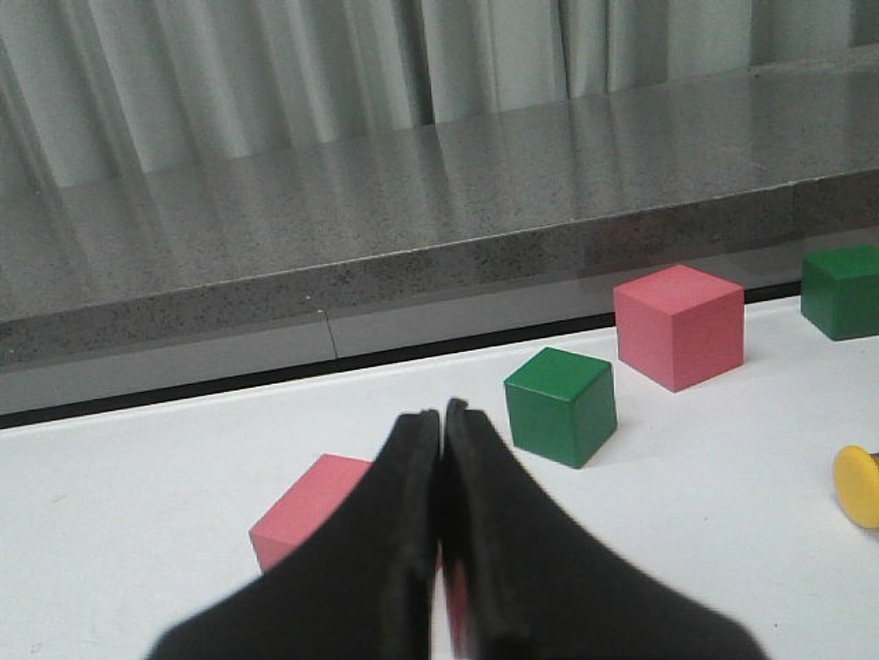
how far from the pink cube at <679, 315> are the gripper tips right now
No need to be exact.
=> Around 35 centimetres
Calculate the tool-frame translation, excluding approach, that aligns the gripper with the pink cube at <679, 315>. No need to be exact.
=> Right: 16 centimetres and down: 9 centimetres
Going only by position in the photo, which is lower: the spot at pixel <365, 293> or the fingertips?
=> The fingertips
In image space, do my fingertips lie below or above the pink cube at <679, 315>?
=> Below
